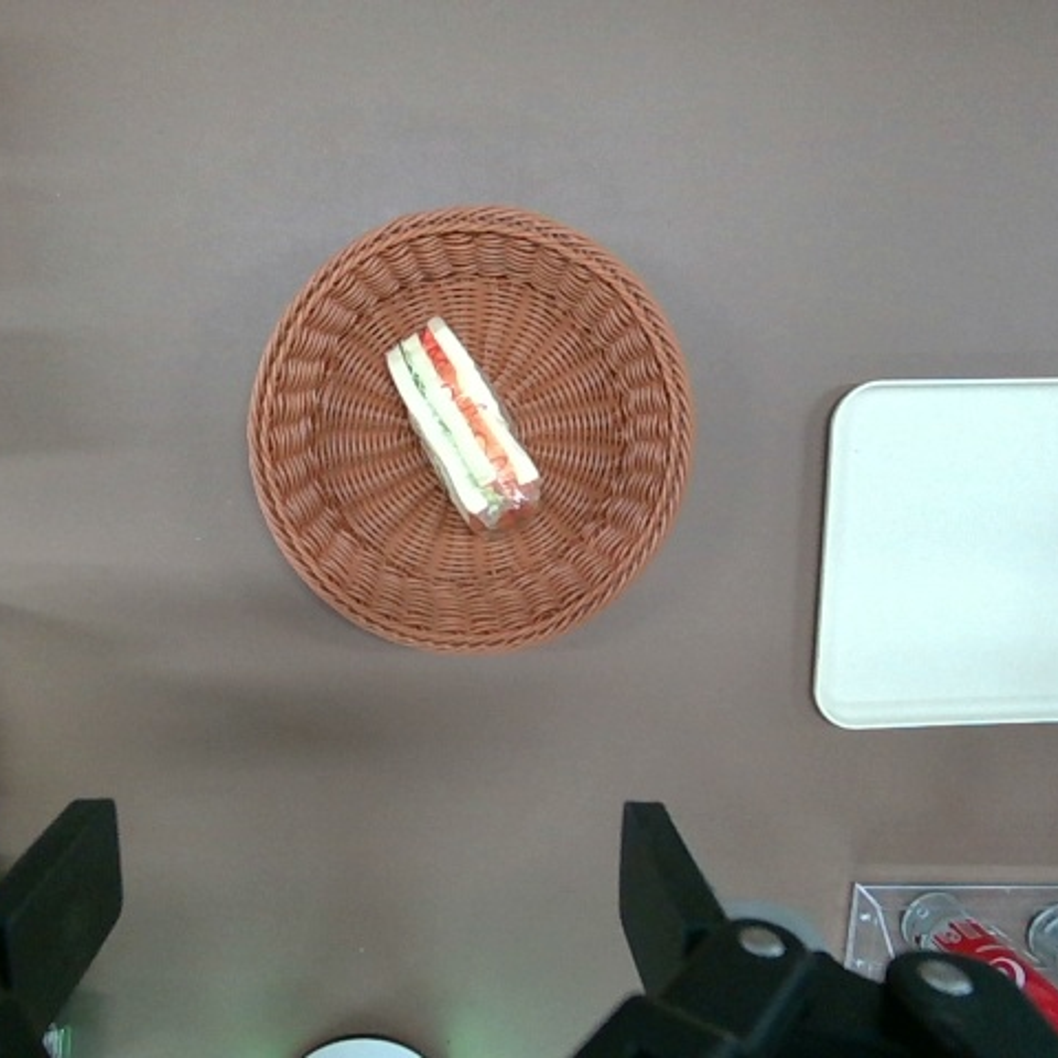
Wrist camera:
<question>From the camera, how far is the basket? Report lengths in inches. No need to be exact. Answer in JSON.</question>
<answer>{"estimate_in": 24}</answer>
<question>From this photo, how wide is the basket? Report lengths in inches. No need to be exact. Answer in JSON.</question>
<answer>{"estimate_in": 12}</answer>
